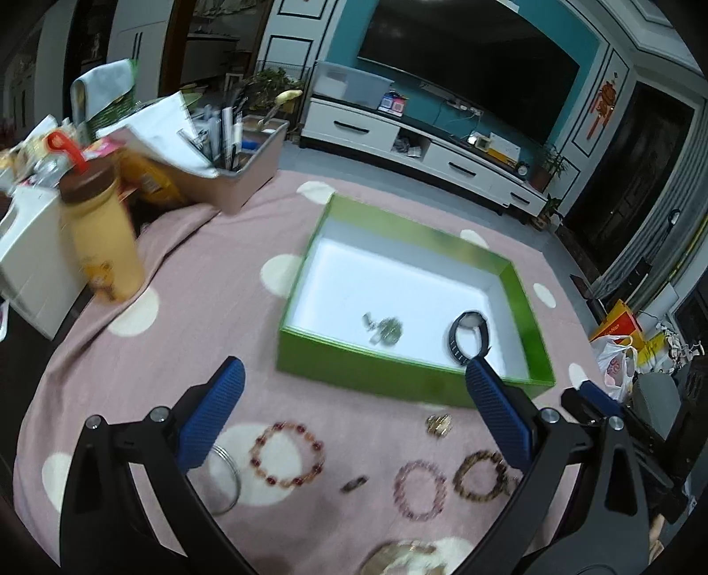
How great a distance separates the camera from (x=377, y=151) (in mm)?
1666

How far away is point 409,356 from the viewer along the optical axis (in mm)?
276

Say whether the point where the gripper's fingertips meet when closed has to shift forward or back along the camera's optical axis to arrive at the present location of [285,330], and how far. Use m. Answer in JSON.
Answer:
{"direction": "forward", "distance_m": 0.044}

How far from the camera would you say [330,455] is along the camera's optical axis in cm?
18.7

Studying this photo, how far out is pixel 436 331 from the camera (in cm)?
31.3

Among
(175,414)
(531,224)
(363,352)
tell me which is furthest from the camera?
(531,224)

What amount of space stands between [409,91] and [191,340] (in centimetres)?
207.8

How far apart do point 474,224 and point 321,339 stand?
515 millimetres

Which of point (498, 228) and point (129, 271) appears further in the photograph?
point (498, 228)

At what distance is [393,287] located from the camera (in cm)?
34.3

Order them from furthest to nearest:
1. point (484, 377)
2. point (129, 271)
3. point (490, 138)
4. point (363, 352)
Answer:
point (490, 138) > point (129, 271) > point (363, 352) > point (484, 377)

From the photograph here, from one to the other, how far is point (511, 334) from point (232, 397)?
33.6 cm

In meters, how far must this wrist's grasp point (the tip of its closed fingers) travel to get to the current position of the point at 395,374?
0.086

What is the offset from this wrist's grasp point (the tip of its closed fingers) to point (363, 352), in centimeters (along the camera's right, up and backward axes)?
(0.6, -1.4, -5.1)

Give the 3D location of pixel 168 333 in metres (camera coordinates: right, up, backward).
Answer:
(-0.173, -0.050, -0.209)

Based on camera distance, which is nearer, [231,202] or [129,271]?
[129,271]

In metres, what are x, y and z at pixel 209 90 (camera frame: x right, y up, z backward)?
(-1.825, 2.407, -2.445)

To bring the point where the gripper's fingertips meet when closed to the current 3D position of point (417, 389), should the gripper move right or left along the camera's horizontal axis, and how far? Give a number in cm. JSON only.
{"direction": "right", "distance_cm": 5.5}

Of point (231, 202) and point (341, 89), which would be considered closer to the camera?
point (231, 202)

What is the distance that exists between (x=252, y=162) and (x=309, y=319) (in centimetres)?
22.9

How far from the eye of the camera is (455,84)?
1483mm

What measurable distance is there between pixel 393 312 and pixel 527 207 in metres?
2.232

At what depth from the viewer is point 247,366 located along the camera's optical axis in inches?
8.60

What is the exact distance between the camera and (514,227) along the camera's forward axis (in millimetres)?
1949

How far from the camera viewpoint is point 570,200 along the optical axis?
2072 mm

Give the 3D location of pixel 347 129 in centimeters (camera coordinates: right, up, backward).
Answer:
(-4.1, 97.0, -155.8)

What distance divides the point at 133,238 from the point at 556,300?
73.2cm
